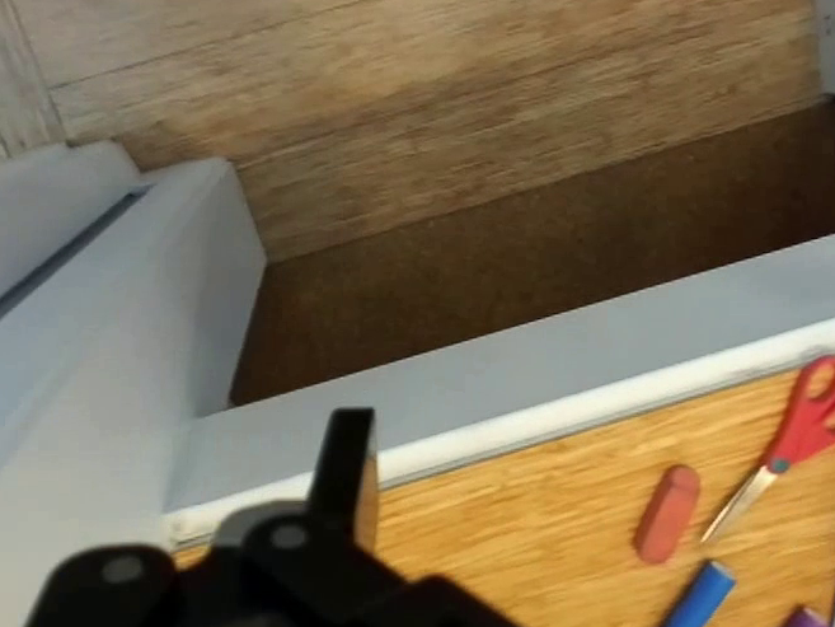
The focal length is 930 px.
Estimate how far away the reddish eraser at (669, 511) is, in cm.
52.6
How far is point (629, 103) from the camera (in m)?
1.215
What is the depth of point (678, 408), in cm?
51.9
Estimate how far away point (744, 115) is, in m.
1.236
